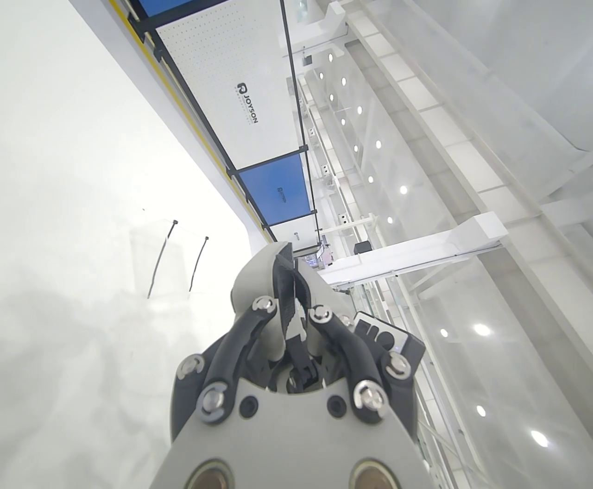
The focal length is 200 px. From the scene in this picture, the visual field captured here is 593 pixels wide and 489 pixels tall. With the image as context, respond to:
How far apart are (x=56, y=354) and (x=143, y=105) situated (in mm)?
334

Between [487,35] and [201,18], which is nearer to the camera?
[201,18]

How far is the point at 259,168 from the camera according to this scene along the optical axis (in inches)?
72.51

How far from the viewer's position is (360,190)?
15.615 feet

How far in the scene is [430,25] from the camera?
9.097 feet

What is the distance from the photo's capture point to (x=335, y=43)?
3785mm

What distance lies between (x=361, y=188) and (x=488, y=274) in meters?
2.886

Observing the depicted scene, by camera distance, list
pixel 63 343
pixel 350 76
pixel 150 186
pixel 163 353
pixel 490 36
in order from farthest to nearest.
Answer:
pixel 350 76, pixel 490 36, pixel 150 186, pixel 163 353, pixel 63 343

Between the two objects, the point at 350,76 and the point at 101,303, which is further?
the point at 350,76

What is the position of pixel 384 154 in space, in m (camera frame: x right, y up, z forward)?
(1.818, 1.732, 3.895)

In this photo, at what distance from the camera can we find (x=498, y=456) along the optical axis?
296.5 cm

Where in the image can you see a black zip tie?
[198, 257]

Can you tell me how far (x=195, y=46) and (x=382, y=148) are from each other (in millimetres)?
3685

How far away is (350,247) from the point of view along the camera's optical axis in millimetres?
4608

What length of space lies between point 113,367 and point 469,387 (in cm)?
480.3

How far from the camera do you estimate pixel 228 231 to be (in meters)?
0.515

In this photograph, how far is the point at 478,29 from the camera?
7.449 feet

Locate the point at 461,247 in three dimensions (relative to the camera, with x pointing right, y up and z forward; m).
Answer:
(2.033, -0.012, 2.415)
